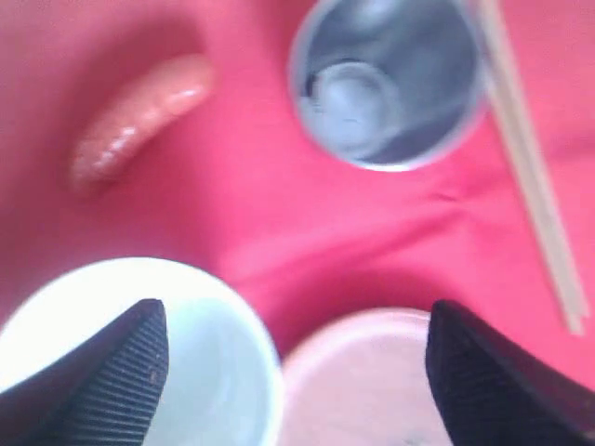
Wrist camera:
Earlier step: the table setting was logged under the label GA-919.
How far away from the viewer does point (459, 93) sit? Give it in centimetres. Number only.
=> 19.3
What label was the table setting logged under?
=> The table setting was logged under GA-919.
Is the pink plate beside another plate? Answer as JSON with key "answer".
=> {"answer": "yes"}
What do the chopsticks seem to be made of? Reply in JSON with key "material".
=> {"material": "wood"}
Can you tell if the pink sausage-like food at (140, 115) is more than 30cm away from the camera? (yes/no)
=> No
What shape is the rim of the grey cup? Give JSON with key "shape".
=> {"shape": "round"}
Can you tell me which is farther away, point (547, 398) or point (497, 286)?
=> point (497, 286)
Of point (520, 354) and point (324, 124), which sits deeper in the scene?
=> point (324, 124)
